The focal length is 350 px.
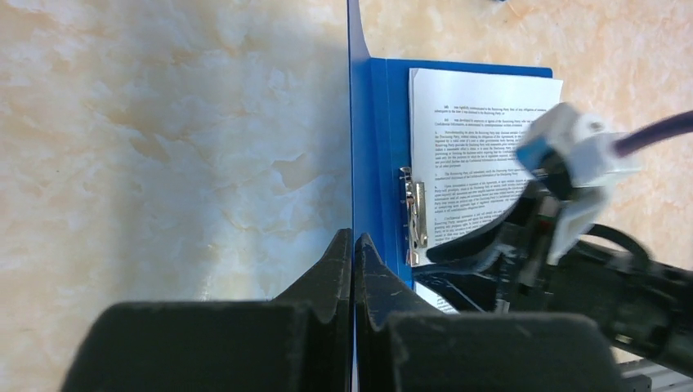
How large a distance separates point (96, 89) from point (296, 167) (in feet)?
0.503

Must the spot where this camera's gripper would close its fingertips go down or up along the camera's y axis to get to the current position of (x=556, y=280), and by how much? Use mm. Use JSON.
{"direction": "down", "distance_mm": 32}

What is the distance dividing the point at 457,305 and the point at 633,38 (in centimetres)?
49.0

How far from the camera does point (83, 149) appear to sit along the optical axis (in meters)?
0.243

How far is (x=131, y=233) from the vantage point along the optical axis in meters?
0.259

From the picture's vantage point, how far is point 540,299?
0.208 meters

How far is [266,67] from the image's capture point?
0.953 ft

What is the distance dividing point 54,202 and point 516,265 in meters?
0.305

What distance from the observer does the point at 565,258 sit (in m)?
0.215

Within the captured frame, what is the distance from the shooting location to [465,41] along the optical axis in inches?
14.68

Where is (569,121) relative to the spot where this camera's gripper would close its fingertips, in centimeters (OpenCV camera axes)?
(11.3, -5.8, 3.2)

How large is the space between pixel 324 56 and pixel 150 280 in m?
0.232

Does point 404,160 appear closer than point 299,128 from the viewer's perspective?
No

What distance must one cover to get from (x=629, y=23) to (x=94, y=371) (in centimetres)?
66.7

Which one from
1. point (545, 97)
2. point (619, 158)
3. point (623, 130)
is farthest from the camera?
point (623, 130)

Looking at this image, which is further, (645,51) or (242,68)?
(645,51)

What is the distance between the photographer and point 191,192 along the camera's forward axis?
0.898 ft

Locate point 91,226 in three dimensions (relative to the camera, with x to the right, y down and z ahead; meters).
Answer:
(-0.185, 0.022, 0.248)

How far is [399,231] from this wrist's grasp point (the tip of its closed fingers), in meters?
0.186

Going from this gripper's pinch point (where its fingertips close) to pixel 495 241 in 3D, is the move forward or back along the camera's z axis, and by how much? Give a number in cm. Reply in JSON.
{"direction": "forward", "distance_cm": 6.4}

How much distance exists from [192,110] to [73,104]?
7.5 cm

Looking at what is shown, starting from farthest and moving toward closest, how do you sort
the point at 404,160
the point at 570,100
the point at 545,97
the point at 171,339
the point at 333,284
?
the point at 570,100
the point at 545,97
the point at 404,160
the point at 333,284
the point at 171,339

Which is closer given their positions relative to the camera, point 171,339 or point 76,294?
point 171,339

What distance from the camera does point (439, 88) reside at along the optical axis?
35.0cm

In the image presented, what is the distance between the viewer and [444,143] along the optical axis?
1.173 feet

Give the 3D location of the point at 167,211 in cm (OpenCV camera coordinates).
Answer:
(-14.1, 1.2, 26.8)

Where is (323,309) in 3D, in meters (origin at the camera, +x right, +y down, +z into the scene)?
(-0.006, 0.023, 0.073)
